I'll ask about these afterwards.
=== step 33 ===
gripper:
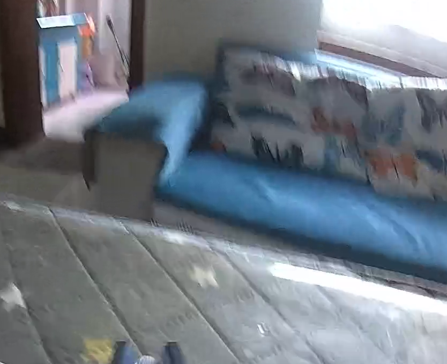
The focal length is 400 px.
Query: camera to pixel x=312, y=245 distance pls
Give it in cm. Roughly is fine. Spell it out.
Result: One hundred three centimetres.
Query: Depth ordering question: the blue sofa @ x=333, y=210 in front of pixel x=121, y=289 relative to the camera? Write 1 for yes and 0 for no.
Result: 0
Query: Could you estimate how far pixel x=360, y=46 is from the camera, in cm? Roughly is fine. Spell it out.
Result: One hundred eighty-five centimetres.
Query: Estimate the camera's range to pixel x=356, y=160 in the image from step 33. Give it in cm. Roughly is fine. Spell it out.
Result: One hundred forty-four centimetres.
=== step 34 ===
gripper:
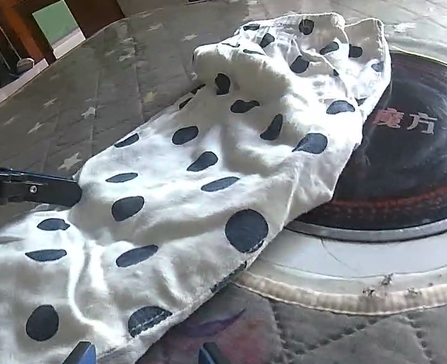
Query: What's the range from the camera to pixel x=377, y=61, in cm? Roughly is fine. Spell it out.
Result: Thirty-four centimetres.
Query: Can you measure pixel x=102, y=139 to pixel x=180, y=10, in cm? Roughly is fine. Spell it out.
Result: Forty-two centimetres.
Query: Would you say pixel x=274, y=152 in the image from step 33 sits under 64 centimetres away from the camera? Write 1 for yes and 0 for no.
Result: 0
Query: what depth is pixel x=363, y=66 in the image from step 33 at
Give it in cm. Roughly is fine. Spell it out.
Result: One hundred seventy centimetres.
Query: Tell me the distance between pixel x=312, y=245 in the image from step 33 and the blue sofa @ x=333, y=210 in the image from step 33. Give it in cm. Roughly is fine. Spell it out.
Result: Seventeen centimetres.
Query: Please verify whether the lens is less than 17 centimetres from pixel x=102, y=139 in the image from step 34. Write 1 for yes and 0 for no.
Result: 0
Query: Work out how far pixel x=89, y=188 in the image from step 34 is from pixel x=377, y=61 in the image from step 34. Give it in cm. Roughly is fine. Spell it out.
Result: Twenty-seven centimetres.
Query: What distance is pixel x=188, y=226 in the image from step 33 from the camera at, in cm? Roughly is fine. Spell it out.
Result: One hundred eight centimetres.
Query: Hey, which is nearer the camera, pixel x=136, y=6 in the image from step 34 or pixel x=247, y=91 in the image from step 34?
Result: Pixel x=247, y=91 in the image from step 34.
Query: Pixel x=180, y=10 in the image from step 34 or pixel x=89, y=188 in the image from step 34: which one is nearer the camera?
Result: Pixel x=89, y=188 in the image from step 34.
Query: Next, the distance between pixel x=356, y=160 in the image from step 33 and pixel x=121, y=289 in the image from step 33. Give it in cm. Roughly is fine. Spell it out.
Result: One hundred thirty-one centimetres.
